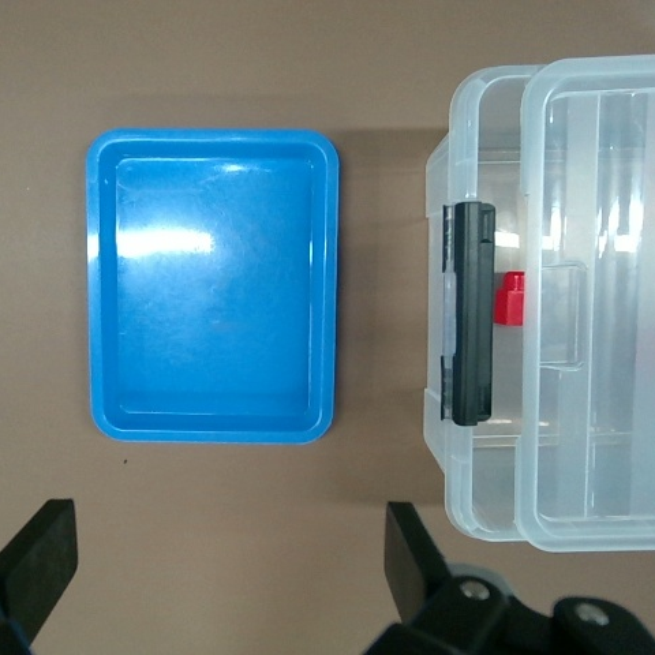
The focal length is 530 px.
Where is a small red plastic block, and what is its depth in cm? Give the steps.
Pixel: (509, 296)
Opposite edges: (508, 325), (510, 272)
Span in pixels = √((510 − 508)² + (325 − 272)²) = 53 px
True span ≈ 5.8 cm
Depth = focal length × true span ÷ span in pixels = 530 × 5.8 ÷ 53 = 58.0 cm
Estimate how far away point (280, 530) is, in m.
0.62
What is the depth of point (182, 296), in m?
0.59
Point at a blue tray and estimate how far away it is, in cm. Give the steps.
Pixel: (212, 224)
Opposite edges: (212, 130), (212, 441)
Span in pixels = 441 − 130 = 311 px
True span ≈ 32.7 cm
Depth = focal length × true span ÷ span in pixels = 530 × 32.7 ÷ 311 = 55.7 cm
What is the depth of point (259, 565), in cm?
62.3
